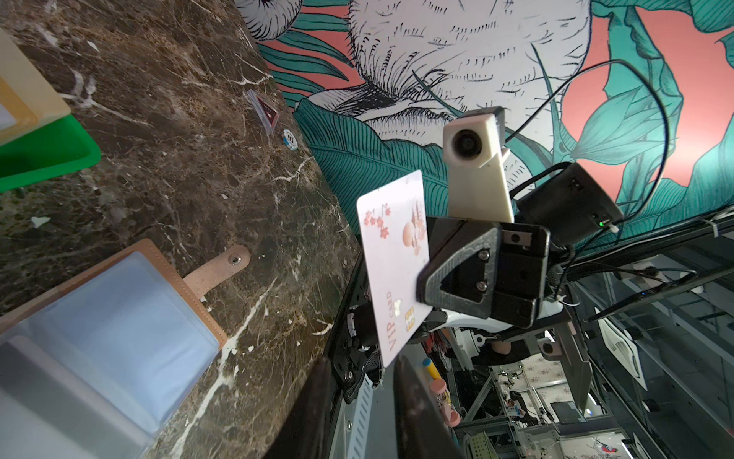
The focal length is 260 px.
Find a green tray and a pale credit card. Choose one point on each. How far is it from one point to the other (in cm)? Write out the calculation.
Green tray: at (54, 150), depth ≈ 15.5 cm
Pale credit card: at (391, 209), depth ≈ 12.3 cm
Difference in the image plane ≈ 20.3 cm
Depth difference = 15.5 − 12.3 = 3.2 cm
Straight-line distance = √(difference in the image plane² + depth difference²) = √(20.3² + 3.2²) = 20.6 cm
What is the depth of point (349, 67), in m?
0.591
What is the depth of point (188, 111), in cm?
29.5
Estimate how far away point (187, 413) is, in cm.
18.6
